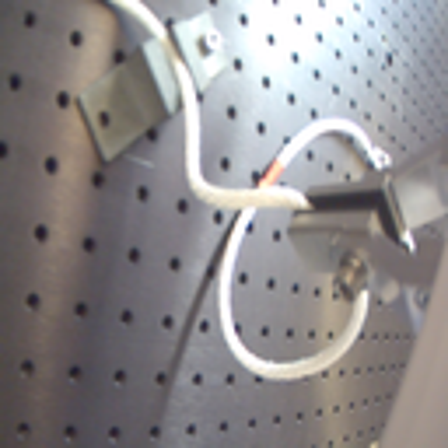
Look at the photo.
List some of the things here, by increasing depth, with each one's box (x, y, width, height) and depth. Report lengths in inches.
1. metal bracket: [77, 14, 151, 147], 7.1 in
2. perforated metal panel: [0, 0, 448, 448], 7.1 in

